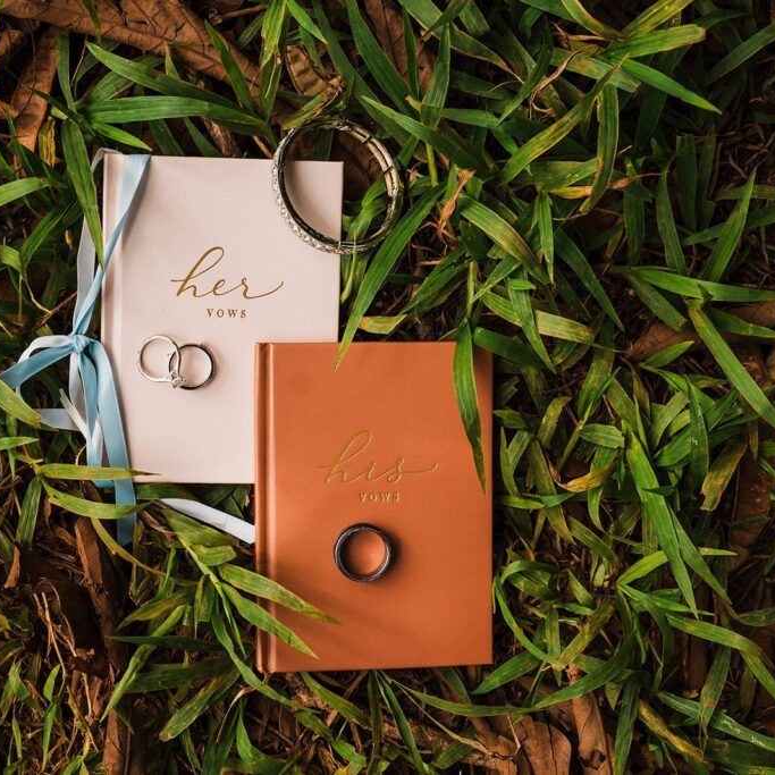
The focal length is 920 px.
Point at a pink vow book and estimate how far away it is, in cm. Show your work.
Position in the image: (211, 303)
Endpoints: (165, 480), (249, 159)
Apparent size = sqrt((249 - 165)^2 + (480 - 159)^2) = 332 px
Physical size ≈ 13.9 cm
Depth = focal length * physical size / apparent size = 920 * 13.9 / 332 = 38.5 cm
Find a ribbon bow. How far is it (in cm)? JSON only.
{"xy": [83, 370], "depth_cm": 37.3}
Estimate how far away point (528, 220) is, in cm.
37.2
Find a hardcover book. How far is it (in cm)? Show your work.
Position in the image: (381, 485)
Endpoints: (351, 347), (397, 666)
Apparent size = sqrt((397 - 351)^2 + (666 - 347)^2) = 322 px
Physical size ≈ 13.5 cm
Depth = focal length * physical size / apparent size = 920 * 13.5 / 322 = 38.6 cm
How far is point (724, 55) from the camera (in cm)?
39.0
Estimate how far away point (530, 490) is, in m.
0.396
